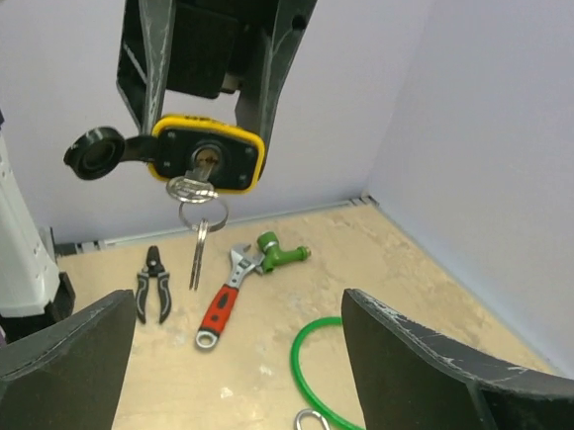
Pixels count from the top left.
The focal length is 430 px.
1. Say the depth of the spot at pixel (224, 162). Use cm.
Roughly 18.6 centimetres
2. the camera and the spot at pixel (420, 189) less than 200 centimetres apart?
Yep
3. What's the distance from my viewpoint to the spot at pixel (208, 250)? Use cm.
Roughly 80.4 centimetres
